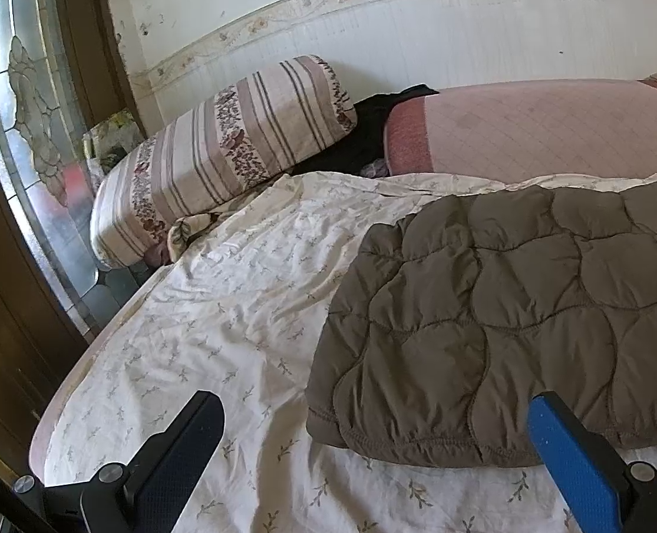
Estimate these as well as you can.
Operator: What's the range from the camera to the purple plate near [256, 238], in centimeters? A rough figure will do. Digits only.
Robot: not in the image
Operator: Can you see a dark cloth?
Robot: yep
Operator: Where in the image can you see a white leaf-print sheet?
Robot: [238, 343]
